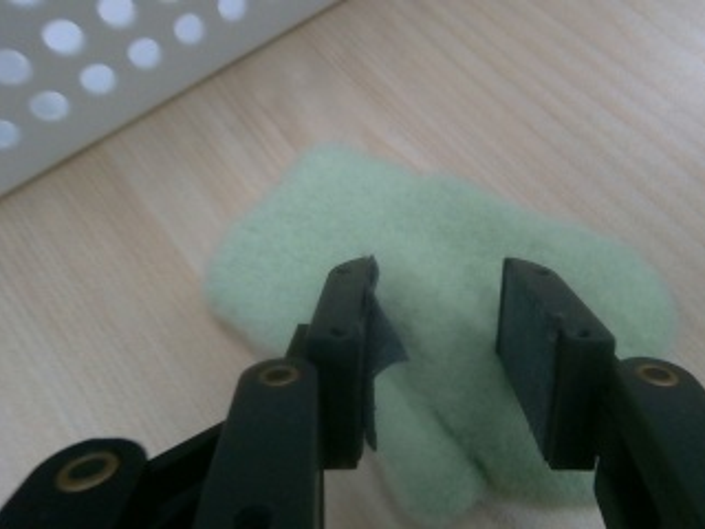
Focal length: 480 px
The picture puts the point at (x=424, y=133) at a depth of 15.6 centimeters.
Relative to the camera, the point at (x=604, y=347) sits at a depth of 6.8 centimeters.
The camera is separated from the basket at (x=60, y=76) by 13.4 centimeters.
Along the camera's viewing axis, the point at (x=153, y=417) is 13.3 centimeters out.
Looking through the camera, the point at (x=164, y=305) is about 14.4 centimeters away.
